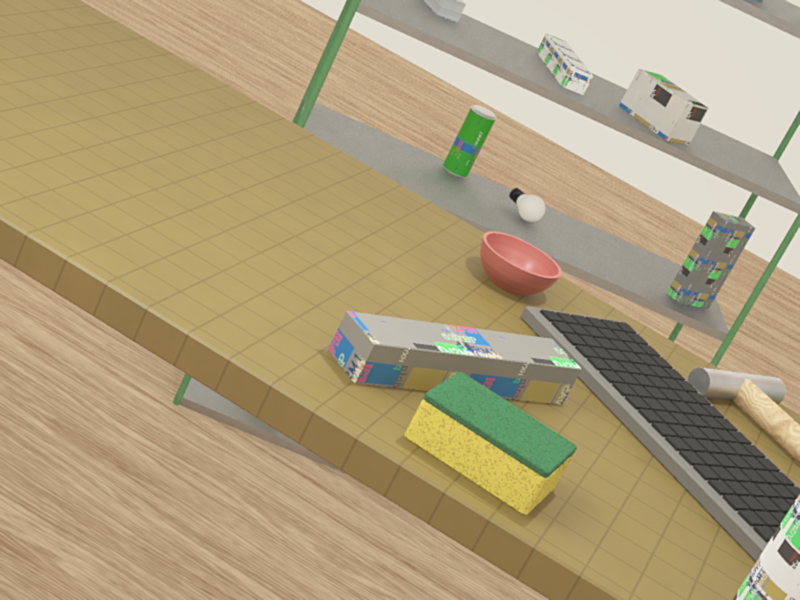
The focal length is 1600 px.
Input: how far away is the box seen at (450, 354) from the hammer seen at (752, 401)
(Unit: feet) Just the number.
Output: 1.3
Input: Depth estimate for the box seen at (450, 354), please. (Unit: feet) Just the number.
Output: 3.9
Input: Using depth, how far is the sponge seen at (490, 442) from the bowl seen at (523, 257)? (Unit: feet) Just the number.
Output: 1.5
